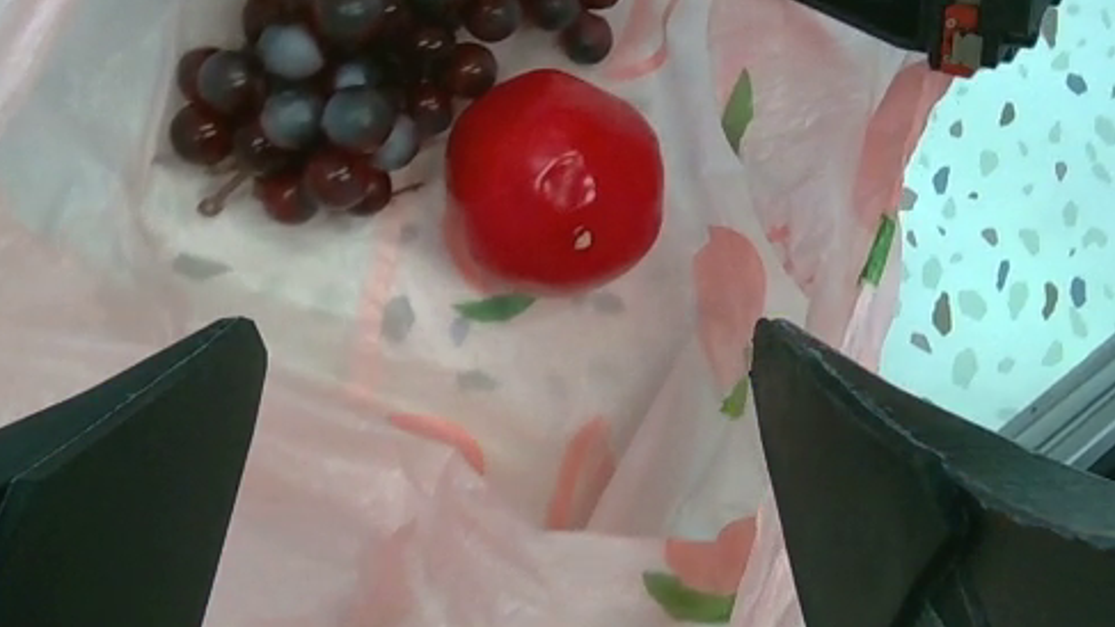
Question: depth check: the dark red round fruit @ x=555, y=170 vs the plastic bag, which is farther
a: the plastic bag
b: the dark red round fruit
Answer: a

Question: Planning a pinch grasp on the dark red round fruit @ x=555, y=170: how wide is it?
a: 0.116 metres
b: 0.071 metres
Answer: b

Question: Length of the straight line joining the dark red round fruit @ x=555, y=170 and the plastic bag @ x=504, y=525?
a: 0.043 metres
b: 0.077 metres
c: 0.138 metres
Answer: c

